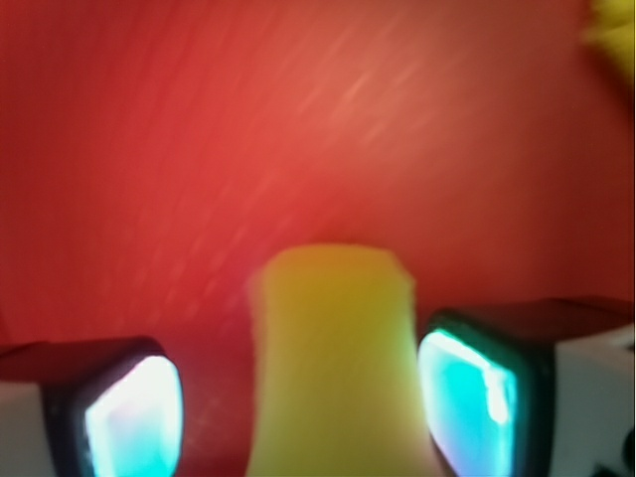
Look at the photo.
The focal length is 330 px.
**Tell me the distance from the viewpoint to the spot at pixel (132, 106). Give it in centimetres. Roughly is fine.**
8 cm.

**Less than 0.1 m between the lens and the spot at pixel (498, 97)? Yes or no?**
Yes.

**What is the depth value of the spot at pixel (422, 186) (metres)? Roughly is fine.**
0.08 m.

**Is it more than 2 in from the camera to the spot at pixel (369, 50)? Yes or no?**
Yes.

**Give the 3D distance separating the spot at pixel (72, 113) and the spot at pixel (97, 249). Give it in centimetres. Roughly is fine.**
4 cm.

